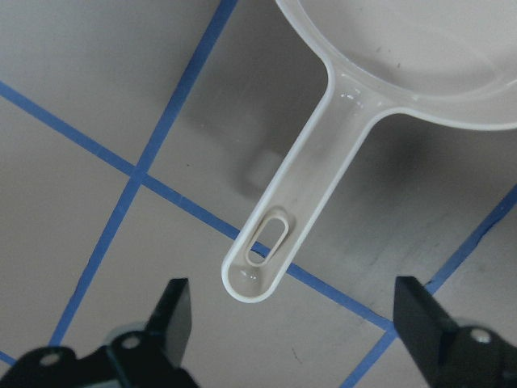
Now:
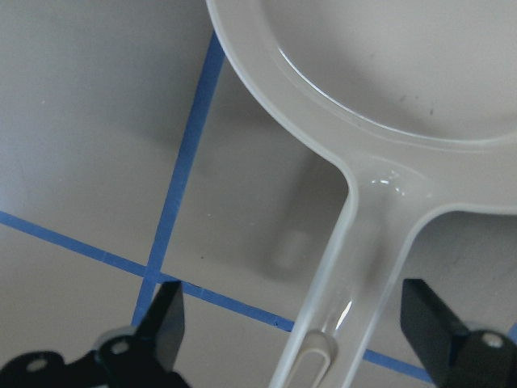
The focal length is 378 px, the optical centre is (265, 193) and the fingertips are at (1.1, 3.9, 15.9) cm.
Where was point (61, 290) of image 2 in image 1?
[51, 179]
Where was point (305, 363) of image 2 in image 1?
[269, 228]
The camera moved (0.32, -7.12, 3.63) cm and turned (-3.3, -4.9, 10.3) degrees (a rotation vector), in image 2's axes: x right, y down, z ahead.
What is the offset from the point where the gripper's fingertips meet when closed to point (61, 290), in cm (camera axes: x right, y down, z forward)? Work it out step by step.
In image 1: (51, 179)
Lens distortion: small
Corrected for the turn = (51, 179) rotated by (3.3, 4.9, -10.3) degrees = (90, 192)
Disparity in y = 192 − 290 = -98 px
Pixels from centre = 192 − 193 = -1 px
Depth = (focal length × move down − pixels from centre × move ahead) ÷ disparity = (378 × (-7.12) − (-1) × 3.63) ÷ (-98) = (-2691.36 − (-3.63)) ÷ (-98) = -2687.73 ÷ (-98) = 27.4 cm
Right of the camera = (x − centre x) × depth ÷ focal length = (61 − 265) × 27.4 ÷ 378 = -14.8 cm
Down from the camera = (y − centre y) × depth ÷ focal length = (290 − 193) × 27.4 ÷ 378 = 7.0 cm
Offset = (right, down, depth) − fingertips = (-14.8, 7.0, 27.4) − (1.1, 3.9, 15.9) = (-15.9, 3.1, 11.5) cm
Between the fingers? no
